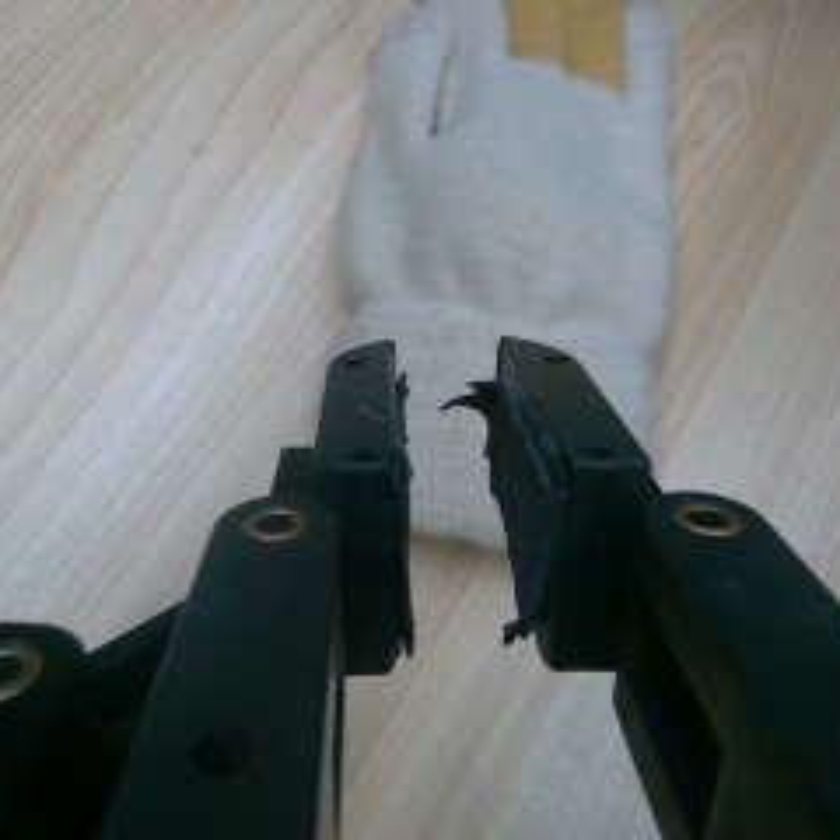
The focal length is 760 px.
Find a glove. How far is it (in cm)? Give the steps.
Position in the image: (505, 236)
Endpoints: (344, 273), (670, 273)
Span in the image = 670 - 344 = 326 px
Real span ≈ 8.3 cm
Distance from the camera = focal length · real span / span in the image = 760 · 8.3 / 326 = 19.3 cm
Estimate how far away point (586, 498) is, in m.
0.079
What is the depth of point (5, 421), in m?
0.176
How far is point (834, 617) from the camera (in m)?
0.061
